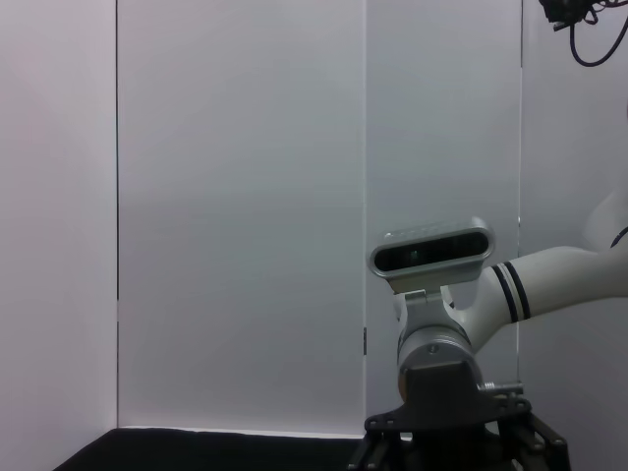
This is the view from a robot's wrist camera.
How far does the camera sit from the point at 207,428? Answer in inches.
~35.2 in

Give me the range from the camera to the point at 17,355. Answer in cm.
~69.1 cm

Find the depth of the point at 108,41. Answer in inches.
~33.7 in

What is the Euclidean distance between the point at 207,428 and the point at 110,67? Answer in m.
~0.546 m

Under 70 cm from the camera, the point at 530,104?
nope

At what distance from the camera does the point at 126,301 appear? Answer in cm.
~89.0 cm

